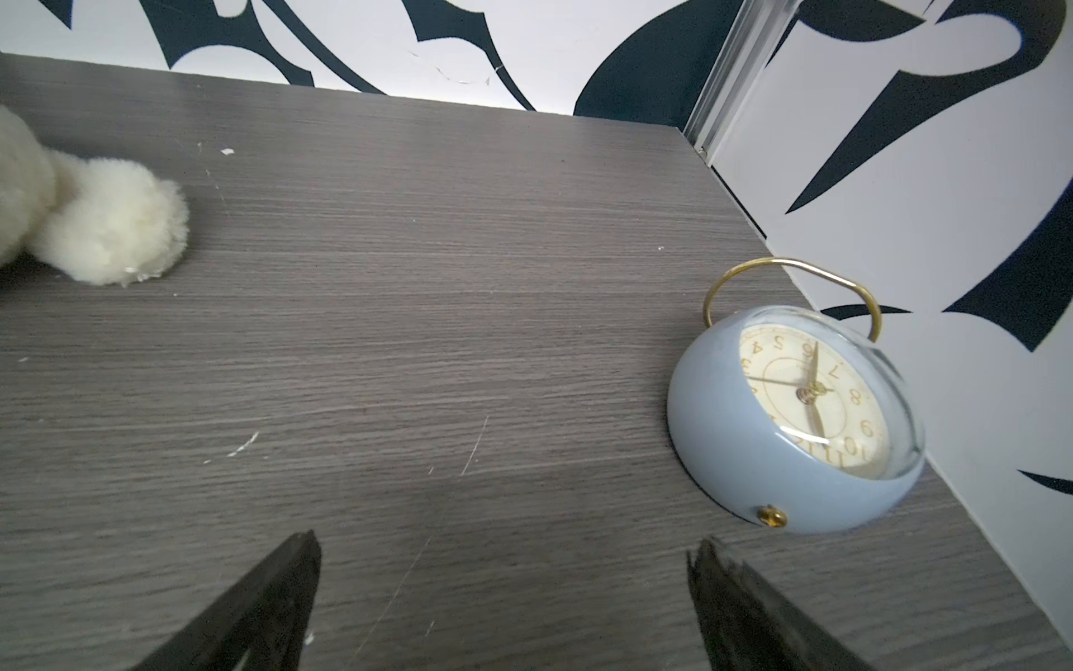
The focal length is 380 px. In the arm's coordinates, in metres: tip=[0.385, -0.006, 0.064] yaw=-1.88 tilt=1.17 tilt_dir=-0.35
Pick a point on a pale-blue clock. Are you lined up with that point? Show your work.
Pale-blue clock: at (814, 401)
Where the gripper would land if lowered straight down: (502, 590)
Offset right in the picture ≈ 0.117 m
Offset up in the picture ≈ 0.056 m
Picture right, in the arm's axes = (cos(yaw), sin(yaw)) = (cos(-1.88), sin(-1.88)) = (-0.304, -0.953)
Picture up, in the arm's axes = (-sin(yaw), cos(yaw)) = (0.953, -0.304)
Move = offset right * picture right + offset up * picture up = 0.117 * (-0.304, -0.953) + 0.056 * (0.953, -0.304) = (0.018, -0.129) m
New position = tip + move = (0.385, -0.006) + (0.018, -0.129) = (0.403, -0.135) m
Distance to move = sqrt(0.018^2 + (-0.129)^2) = 0.130 m
Lined up (within 0.02 m)? 0.130 >= 0.02, so no
